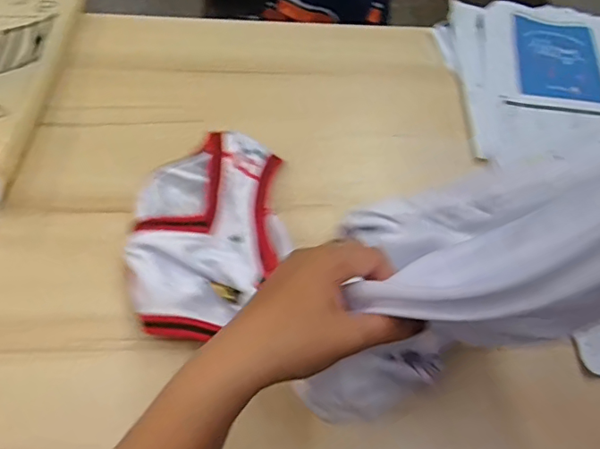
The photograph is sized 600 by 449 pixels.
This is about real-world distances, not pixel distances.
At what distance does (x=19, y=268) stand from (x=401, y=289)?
399 mm

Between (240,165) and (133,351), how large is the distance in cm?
22.1

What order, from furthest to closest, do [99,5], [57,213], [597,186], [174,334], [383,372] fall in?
[99,5] → [57,213] → [174,334] → [383,372] → [597,186]

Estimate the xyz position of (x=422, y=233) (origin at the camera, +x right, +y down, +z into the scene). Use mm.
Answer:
(112, 9, 463)

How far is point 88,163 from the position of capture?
580 millimetres

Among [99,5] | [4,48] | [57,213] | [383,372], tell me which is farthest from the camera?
[99,5]

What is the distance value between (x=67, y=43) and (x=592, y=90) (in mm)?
681

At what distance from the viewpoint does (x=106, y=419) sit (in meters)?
0.457

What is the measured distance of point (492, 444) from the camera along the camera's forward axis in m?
0.464

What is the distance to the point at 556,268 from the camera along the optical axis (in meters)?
0.234

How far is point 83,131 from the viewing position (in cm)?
60.0

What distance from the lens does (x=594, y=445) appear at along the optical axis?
0.463 m

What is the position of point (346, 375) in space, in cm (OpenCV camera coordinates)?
(3.2, 10.4, 34.9)

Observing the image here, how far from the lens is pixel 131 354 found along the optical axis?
477mm

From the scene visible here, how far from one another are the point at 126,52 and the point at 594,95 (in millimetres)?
612

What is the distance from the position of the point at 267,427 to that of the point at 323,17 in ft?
3.008

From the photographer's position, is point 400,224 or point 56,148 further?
point 56,148

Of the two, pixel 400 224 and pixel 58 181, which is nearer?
pixel 400 224

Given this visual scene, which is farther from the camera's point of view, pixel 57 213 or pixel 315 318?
pixel 57 213

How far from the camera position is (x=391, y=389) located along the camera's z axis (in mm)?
352

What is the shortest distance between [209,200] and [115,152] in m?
0.141

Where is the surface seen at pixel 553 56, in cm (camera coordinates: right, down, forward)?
(35.3, -23.4, 70.9)

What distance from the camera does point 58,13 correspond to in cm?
64.8
